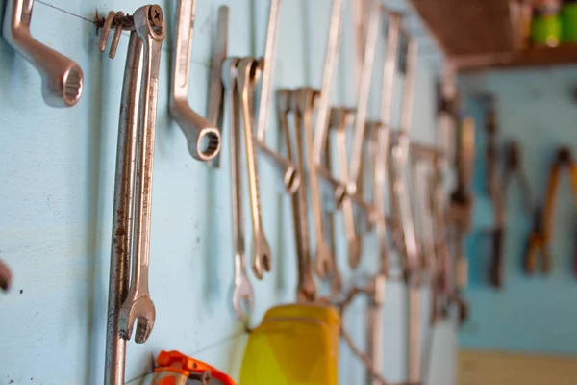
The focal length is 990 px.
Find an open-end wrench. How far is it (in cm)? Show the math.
Location: (144, 170)
Opposite edges: (136, 341), (150, 6)
Apparent span = sqrt((150 - 136)^2 + (341 - 6)^2) = 335 px
Real span: about 21.2 cm
Distance from the camera = focal length * real span / apparent span = 990 * 21.2 / 335 = 62.7 cm
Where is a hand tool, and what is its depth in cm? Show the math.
Location: (238, 192)
Opposite edges: (232, 58), (243, 318)
Apparent span = sqrt((243 - 232)^2 + (318 - 58)^2) = 260 px
Real span: about 20.1 cm
Distance from the camera = focal length * real span / apparent span = 990 * 20.1 / 260 = 76.5 cm
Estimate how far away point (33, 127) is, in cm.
58.6
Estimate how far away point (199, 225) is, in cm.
74.9
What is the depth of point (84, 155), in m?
0.622
